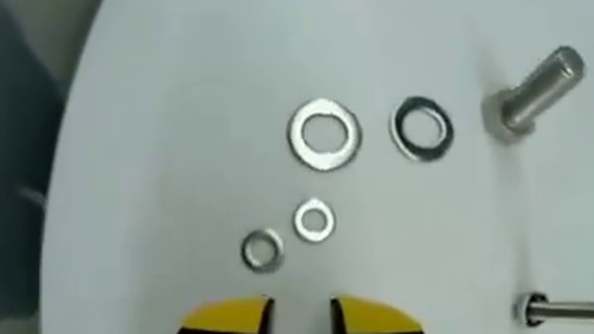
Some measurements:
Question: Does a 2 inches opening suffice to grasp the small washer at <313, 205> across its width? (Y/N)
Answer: Y

